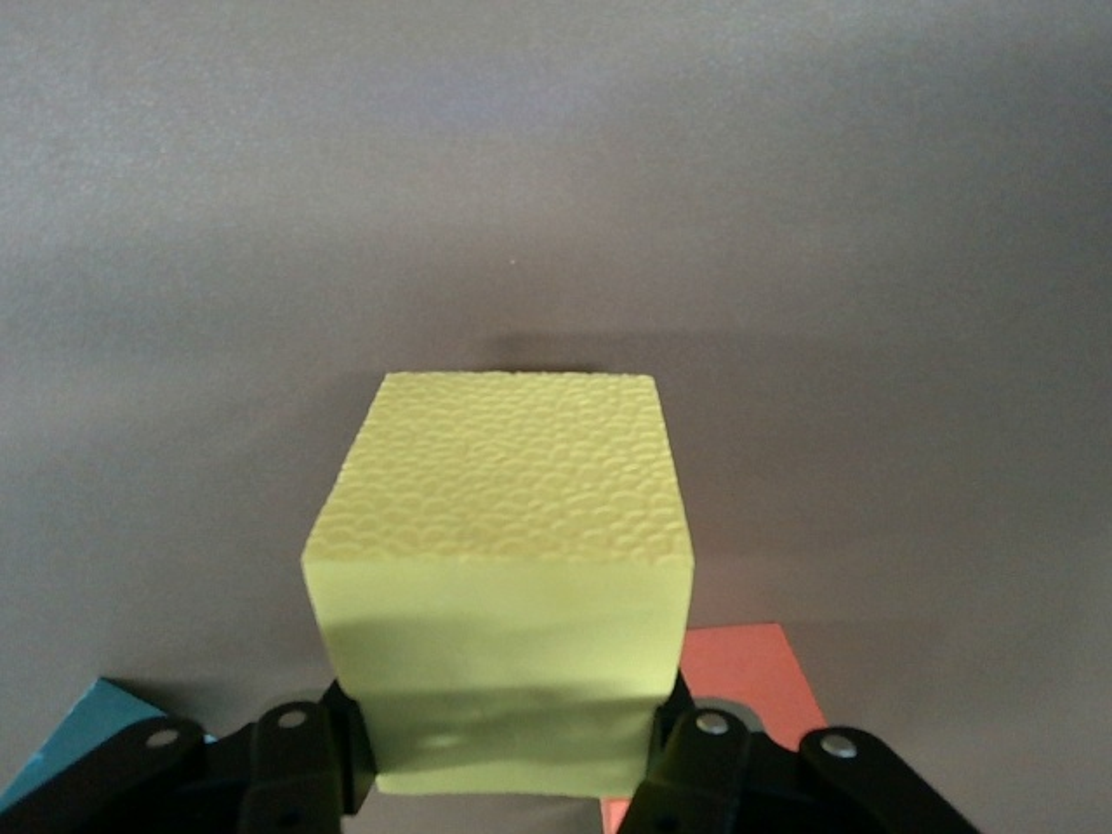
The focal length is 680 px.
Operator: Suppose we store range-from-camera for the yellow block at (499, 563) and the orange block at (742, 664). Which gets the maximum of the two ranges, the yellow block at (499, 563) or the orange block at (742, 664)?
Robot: the orange block
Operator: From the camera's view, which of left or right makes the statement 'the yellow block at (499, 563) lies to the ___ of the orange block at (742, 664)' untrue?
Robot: right
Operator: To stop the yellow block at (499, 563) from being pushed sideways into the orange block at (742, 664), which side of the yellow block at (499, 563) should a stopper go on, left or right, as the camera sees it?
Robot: right
